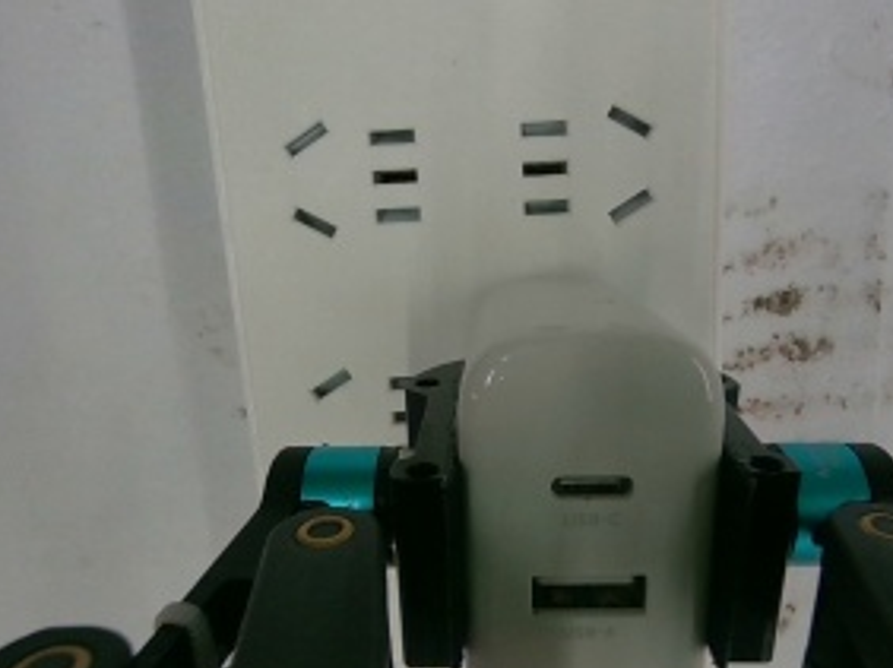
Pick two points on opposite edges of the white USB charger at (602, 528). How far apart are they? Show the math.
True span ≈ 3.0 cm
Opposite edges: (467, 528), (710, 528)
Span in pixels = 710 - 467 = 243 px
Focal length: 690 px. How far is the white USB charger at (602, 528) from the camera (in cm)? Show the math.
Distance = focal length · true span / span in pixels = 690 · 3.0 / 243 = 8.5 cm
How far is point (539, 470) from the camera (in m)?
0.081
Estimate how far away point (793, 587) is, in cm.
16.4
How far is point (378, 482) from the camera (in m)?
0.085
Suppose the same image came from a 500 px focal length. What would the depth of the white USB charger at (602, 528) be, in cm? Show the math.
Distance = focal length · true span / span in pixels = 500 · 3.0 / 243 = 6.2 cm
